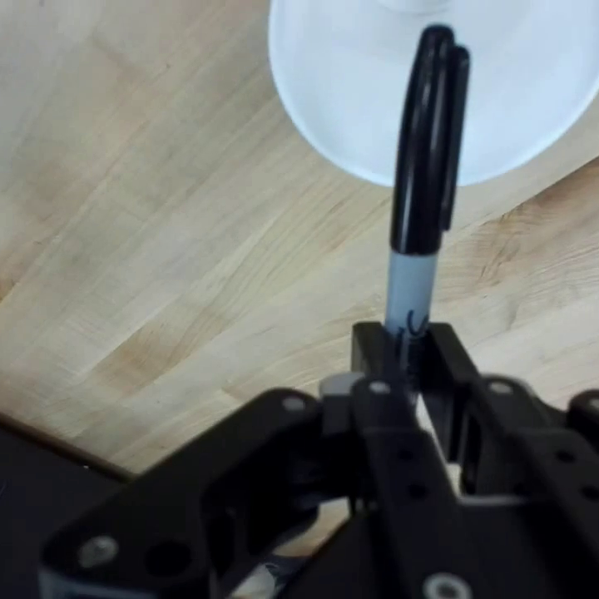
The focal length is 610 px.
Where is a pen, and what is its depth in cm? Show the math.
Position in the image: (434, 109)
Edge pixels: (394, 202), (452, 209)
Size in the image = √((452 − 394)² + (209 − 202)²) = 58 px
True size ≈ 1.4 cm
Depth = focal length × true size ÷ size in the image = 610 × 1.4 ÷ 58 = 14.7 cm
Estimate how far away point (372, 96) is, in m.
0.21
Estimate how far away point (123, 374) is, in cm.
48.5
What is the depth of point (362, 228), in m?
0.34
